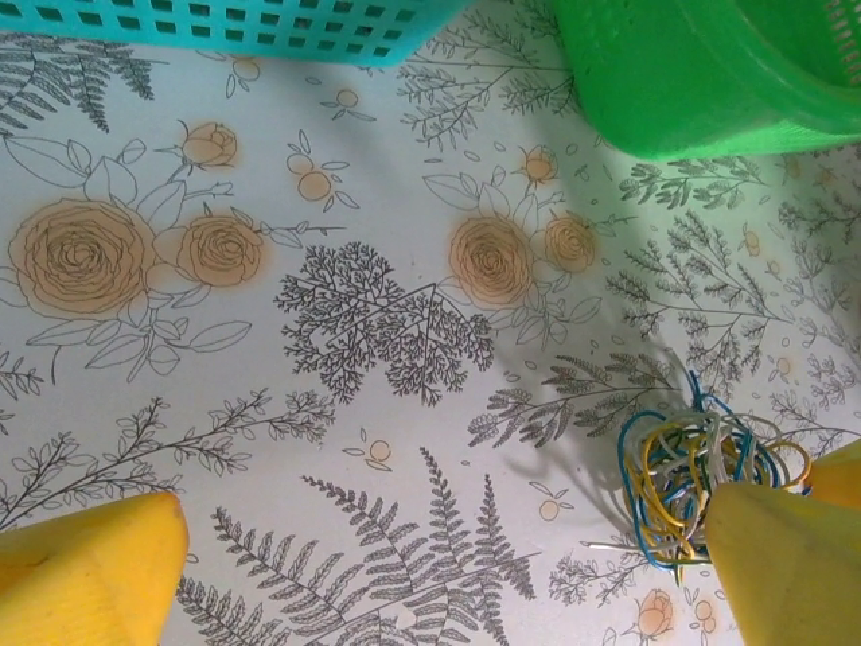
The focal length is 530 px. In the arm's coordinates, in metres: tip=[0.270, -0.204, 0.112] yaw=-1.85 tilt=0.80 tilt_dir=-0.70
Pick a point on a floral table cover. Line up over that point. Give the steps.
Floral table cover: pixel (363, 310)
Where the gripper would land: (337, 492)
Offset right in the image ≈ 0.007 m
Offset up in the image ≈ 0.066 m
Image right, in the arm's axes = (cos(yaw), sin(yaw)) = (cos(-1.85), sin(-1.85)) = (-0.276, -0.961)
Image up, in the arm's axes = (-sin(yaw), cos(yaw)) = (0.961, -0.276)
Move = offset right × image right + offset up × image up = 0.007 × (-0.276, -0.961) + 0.066 × (0.961, -0.276) = (0.061, -0.025) m
Target = tip + move = (0.270, -0.204) + (0.061, -0.025) = (0.331, -0.229) m
Length of the move = √(0.061² + (-0.025)²) = 0.066 m
Lined up to begin with (within 0.02 m)? 0.066 ≥ 0.02, so no
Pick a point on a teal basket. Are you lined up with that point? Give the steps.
Teal basket: pixel (369, 32)
Where the gripper would land: (337, 492)
Offset right in the image ≈ -0.002 m
Offset up in the image ≈ 0.157 m
Image right, in the arm's axes = (cos(yaw), sin(yaw)) = (cos(-1.85), sin(-1.85)) = (-0.276, -0.961)
Image up, in the arm's axes = (-sin(yaw), cos(yaw)) = (0.961, -0.276)
Move = offset right × image right + offset up × image up = -0.002 × (-0.276, -0.961) + 0.157 × (0.961, -0.276) = (0.151, -0.041) m
Target = tip + move = (0.270, -0.204) + (0.151, -0.041) = (0.421, -0.245) m
Length of the move = √(0.151² + (-0.041)²) = 0.156 m
Lined up (within 0.02 m)? 0.156 ≥ 0.02, so no
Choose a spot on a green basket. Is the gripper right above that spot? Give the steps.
Green basket: pixel (682, 80)
Where the gripper would land: (337, 492)
Offset right in the image ≈ 0.109 m
Offset up in the image ≈ 0.145 m
Image right, in the arm's axes = (cos(yaw), sin(yaw)) = (cos(-1.85), sin(-1.85)) = (-0.276, -0.961)
Image up, in the arm's axes = (-sin(yaw), cos(yaw)) = (0.961, -0.276)
Move = offset right × image right + offset up × image up = 0.109 × (-0.276, -0.961) + 0.145 × (0.961, -0.276) = (0.109, -0.145) m
Target = tip + move = (0.270, -0.204) + (0.109, -0.145) = (0.379, -0.349) m
Length of the move = √(0.109² + (-0.145)²) = 0.181 m
Lined up (within 0.02 m)? 0.181 ≥ 0.02, so no
